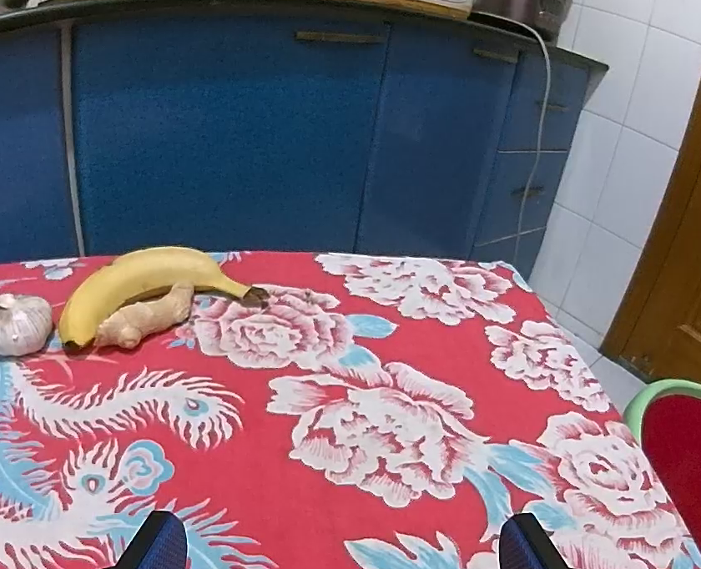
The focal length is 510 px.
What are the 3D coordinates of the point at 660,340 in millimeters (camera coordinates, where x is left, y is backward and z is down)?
(-862, -1246, 121)

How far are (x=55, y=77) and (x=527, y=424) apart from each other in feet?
1.833

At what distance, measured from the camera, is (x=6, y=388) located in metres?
0.291

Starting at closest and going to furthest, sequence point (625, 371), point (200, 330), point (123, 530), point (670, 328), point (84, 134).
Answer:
point (123, 530) < point (200, 330) < point (84, 134) < point (670, 328) < point (625, 371)

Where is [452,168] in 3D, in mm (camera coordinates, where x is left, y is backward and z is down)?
(-201, -1001, -235)

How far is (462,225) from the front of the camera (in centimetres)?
112.5

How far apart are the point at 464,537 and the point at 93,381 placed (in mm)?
252

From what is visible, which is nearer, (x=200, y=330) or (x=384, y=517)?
(x=384, y=517)

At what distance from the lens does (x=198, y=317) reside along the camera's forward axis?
383mm

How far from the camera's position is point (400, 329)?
40.1cm

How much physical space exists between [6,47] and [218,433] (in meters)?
0.455

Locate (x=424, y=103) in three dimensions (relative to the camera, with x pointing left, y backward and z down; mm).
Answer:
(-126, -859, -319)

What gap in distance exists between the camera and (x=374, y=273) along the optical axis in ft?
1.555

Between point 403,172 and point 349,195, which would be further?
point 403,172

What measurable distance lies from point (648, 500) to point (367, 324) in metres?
0.244

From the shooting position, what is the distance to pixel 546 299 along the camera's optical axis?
4.975ft

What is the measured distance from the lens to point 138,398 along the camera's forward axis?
0.989 ft

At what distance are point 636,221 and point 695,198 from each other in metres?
0.194

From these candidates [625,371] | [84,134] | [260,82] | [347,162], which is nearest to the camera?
[84,134]

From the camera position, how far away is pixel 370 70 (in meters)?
0.747

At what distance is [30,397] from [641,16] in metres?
1.462

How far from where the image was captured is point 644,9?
3.421ft

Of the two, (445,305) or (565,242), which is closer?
(445,305)
